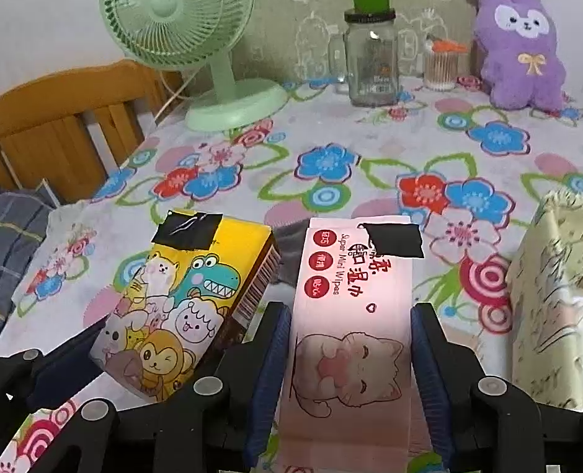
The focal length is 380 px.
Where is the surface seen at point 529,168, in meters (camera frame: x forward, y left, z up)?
(0.363, -0.264, 0.075)

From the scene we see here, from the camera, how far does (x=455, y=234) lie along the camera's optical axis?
316 millimetres

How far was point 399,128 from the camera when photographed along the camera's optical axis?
1.546 feet

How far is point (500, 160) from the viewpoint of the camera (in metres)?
0.39

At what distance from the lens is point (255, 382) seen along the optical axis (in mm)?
85

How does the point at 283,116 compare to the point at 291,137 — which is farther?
the point at 283,116

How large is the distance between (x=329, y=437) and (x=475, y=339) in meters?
0.17

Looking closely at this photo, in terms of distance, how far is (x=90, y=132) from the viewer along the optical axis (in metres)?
0.83

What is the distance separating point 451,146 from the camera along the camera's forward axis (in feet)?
1.39

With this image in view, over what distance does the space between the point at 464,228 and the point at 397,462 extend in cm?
26.0

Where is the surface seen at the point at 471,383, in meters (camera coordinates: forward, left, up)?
(0.077, -0.040, -0.035)

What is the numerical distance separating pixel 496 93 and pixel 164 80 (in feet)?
1.93

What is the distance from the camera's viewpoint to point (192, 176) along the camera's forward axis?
0.47 meters

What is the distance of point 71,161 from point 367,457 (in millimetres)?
1007

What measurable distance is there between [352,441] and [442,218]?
0.887 feet

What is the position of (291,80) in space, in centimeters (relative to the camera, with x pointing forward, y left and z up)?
(67.3, 0.5, 29.1)

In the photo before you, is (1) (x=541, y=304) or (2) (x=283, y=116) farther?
(2) (x=283, y=116)

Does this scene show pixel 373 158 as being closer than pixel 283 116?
Yes

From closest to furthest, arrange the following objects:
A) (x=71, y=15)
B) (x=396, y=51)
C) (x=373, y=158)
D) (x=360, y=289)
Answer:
1. (x=360, y=289)
2. (x=373, y=158)
3. (x=396, y=51)
4. (x=71, y=15)

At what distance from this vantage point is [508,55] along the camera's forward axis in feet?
1.45

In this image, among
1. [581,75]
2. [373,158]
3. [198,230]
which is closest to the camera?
[198,230]

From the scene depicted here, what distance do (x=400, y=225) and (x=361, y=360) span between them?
0.05 meters

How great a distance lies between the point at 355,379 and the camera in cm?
11.1
